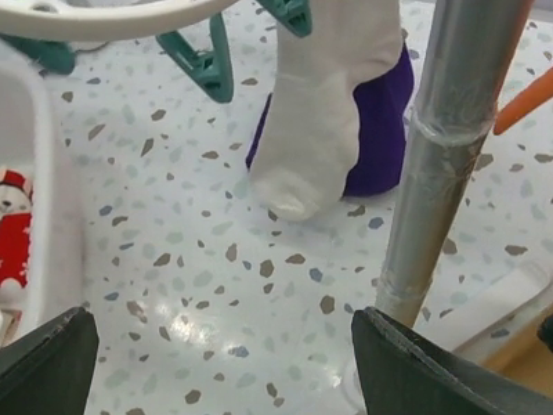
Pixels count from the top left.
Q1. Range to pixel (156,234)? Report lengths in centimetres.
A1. Roughly 58.0cm.

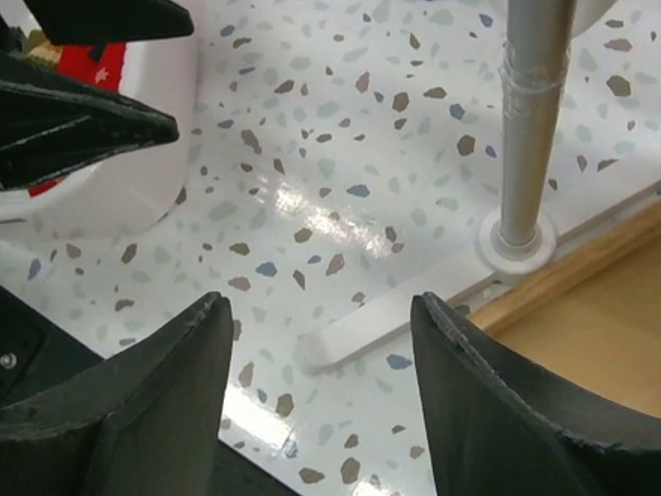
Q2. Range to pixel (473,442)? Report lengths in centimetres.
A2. Roughly 8.9cm.

